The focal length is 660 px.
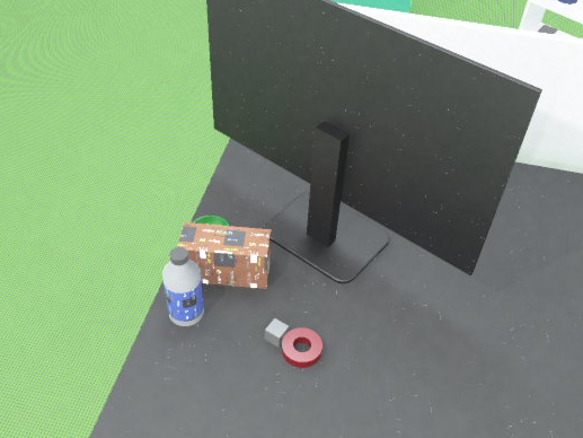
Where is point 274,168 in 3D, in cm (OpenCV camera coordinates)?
(-3.8, -11.3, 147.8)

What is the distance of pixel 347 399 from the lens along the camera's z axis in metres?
1.082

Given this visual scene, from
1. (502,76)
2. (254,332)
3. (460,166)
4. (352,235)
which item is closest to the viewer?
(502,76)

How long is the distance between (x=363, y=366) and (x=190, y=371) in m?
0.298

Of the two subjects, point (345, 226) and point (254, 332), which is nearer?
point (254, 332)

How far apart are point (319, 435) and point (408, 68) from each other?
0.583m

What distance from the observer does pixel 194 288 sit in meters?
1.109

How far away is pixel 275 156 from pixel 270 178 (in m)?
0.164

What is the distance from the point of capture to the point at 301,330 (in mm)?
1152

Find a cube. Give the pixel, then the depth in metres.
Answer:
(275, 332), 1.133 metres

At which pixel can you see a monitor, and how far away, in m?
(361, 123), 1.095 m

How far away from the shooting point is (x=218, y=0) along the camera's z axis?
1157 millimetres

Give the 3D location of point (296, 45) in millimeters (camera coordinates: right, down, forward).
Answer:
(7, -286, 1095)

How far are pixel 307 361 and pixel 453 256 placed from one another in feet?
1.012

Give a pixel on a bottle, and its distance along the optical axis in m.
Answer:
[183,288], 1.094 m

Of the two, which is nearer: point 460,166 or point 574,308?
point 460,166

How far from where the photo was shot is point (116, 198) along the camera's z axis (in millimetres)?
2622

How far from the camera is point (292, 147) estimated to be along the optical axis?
1246 mm

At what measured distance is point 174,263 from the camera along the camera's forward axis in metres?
1.075

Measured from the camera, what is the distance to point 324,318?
1194 millimetres
